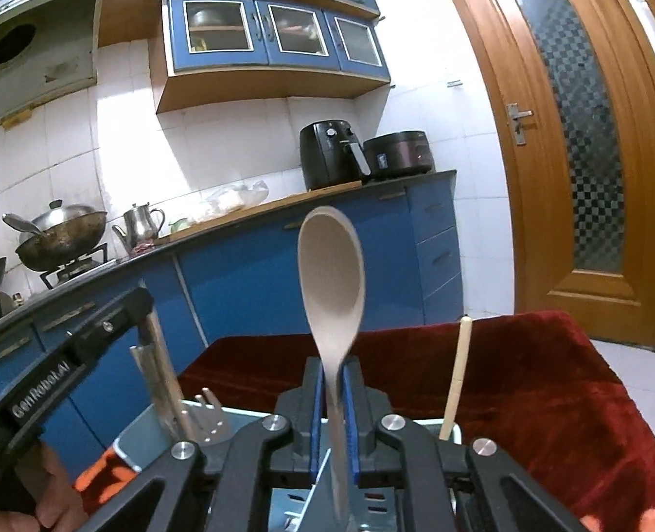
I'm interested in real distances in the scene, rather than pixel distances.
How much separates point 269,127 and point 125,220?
0.76 meters

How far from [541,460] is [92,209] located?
0.97 meters

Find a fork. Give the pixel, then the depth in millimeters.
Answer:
[210,417], 156 millimeters

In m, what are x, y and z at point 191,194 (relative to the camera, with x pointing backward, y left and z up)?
(-1.074, 0.534, 0.292)

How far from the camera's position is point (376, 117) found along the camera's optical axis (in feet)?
4.92

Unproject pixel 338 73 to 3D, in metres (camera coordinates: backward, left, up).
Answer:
(-1.114, -0.047, 0.848)

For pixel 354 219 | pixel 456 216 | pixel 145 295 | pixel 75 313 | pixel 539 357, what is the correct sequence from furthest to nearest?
pixel 456 216 > pixel 354 219 > pixel 75 313 > pixel 539 357 > pixel 145 295

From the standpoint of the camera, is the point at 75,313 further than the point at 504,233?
No

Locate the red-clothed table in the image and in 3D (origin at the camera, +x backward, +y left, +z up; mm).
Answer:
(548, 390), at (-204, -207, -111)

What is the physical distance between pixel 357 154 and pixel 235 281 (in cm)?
67.9

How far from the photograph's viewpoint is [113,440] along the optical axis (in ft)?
1.60

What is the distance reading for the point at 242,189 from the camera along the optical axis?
943 mm

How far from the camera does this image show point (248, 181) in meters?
1.22

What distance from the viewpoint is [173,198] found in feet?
3.38

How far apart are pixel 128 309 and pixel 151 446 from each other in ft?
0.32

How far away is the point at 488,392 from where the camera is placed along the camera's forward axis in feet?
0.78

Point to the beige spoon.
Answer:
(331,273)

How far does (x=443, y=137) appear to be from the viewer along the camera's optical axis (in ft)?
4.15

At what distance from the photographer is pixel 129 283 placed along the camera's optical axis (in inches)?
21.08

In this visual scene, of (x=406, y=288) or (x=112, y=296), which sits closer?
(x=112, y=296)
